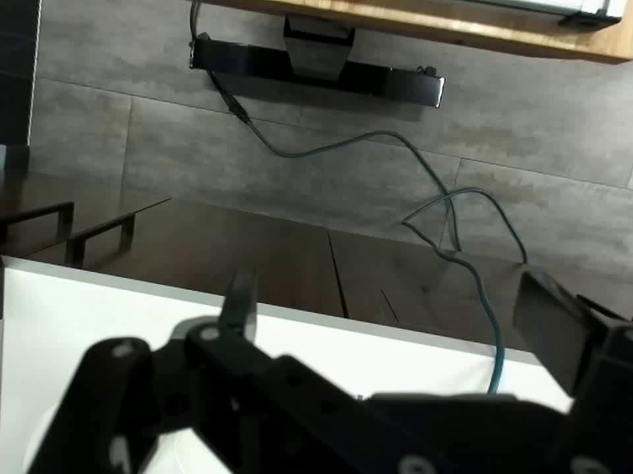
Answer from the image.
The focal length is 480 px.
[INFO] distance the surface at (243,316) to the surface at (515,201): 135 cm
[INFO] estimated depth of the surface at (182,193): 142 cm
[INFO] farther target (the surface at (188,56), the surface at (243,316)): The surface at (188,56)
[INFO] the surface at (542,72)-the surface at (357,289) closer to camera: The surface at (357,289)
[INFO] Euclidean the surface at (357,289)–the surface at (208,41): 89 cm
[INFO] camera depth of the surface at (208,41): 129 cm
[INFO] the surface at (515,201) camera range: 134 cm
